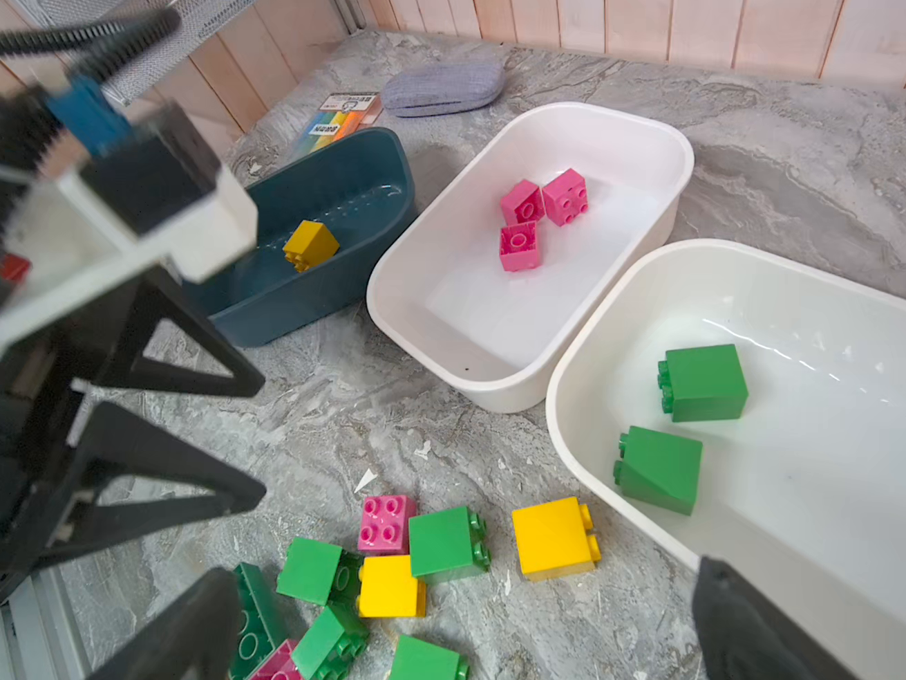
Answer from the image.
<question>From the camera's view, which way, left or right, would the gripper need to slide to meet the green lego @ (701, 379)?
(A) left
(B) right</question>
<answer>B</answer>
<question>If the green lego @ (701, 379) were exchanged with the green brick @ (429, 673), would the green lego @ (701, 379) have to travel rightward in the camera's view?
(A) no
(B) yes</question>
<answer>A</answer>
